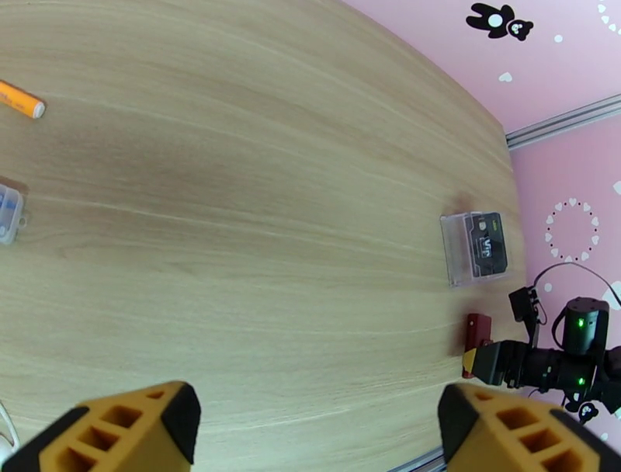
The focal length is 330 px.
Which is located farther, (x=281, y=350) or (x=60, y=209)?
(x=281, y=350)

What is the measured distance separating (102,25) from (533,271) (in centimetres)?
97.9

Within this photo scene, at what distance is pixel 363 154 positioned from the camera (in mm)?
386

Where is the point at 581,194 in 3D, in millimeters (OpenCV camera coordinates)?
(687, -123, 600)

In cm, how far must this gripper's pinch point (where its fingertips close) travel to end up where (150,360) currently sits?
18.6

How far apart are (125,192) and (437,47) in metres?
0.60

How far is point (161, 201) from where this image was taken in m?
0.24

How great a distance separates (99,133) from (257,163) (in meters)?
0.15

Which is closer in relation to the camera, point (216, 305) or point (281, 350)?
point (216, 305)

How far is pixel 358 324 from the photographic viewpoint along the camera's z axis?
1.111 feet

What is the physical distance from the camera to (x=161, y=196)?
24.5 cm

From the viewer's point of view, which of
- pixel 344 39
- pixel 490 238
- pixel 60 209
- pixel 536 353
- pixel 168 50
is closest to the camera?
pixel 60 209

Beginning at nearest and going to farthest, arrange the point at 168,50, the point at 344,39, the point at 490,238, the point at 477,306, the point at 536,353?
the point at 168,50 → the point at 536,353 → the point at 344,39 → the point at 490,238 → the point at 477,306

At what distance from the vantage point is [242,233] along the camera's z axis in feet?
0.93

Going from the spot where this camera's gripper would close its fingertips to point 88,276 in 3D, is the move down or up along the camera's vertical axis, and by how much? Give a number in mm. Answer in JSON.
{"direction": "up", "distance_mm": 22}

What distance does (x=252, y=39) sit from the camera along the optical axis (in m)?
0.32

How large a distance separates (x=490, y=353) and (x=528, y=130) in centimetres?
68.6

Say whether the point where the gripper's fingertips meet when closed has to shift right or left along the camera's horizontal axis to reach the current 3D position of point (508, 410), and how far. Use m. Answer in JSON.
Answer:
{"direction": "right", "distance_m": 0.053}

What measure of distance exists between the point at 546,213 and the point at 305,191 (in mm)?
722

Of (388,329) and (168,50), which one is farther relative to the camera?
(388,329)

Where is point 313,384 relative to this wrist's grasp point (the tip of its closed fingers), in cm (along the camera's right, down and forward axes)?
(-0.2, 8.9, 20.5)

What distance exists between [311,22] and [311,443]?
1.711 feet

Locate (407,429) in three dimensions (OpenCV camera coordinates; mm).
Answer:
(123, 242, 358)

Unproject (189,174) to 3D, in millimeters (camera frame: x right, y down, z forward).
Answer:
(-106, -58, 262)

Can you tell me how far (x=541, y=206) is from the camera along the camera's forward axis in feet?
2.31

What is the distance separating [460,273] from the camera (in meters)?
0.47

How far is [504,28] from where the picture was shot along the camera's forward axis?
1.406 feet
